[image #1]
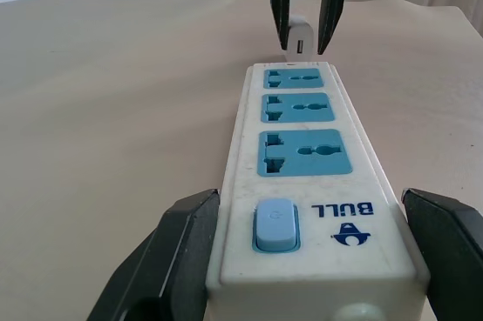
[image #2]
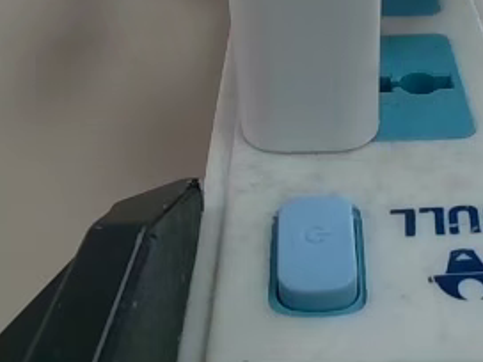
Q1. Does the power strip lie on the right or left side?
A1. right

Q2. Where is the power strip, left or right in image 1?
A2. right

